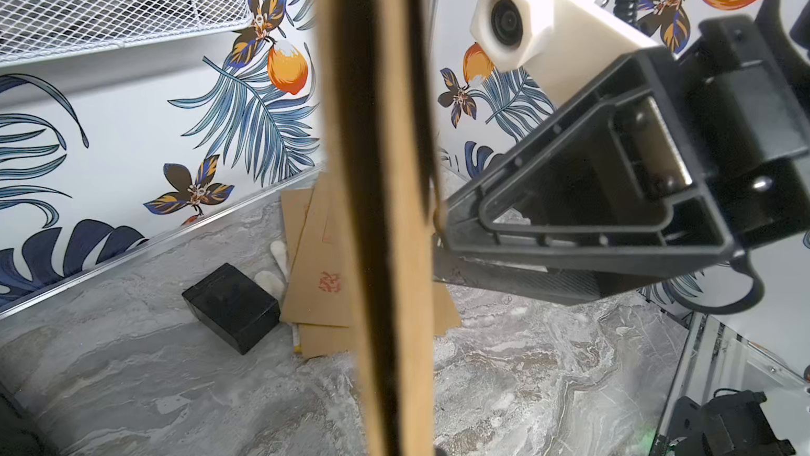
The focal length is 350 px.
Prompt: The small black box at <235, 308>: how long?
A) 42.9 cm B) 5.4 cm C) 21.5 cm D) 10.8 cm
Response: D) 10.8 cm

Prompt: What is the depth value of the small black box at <235, 308>?
A) 218.9 cm B) 129.7 cm C) 45.5 cm D) 76.9 cm
Response: C) 45.5 cm

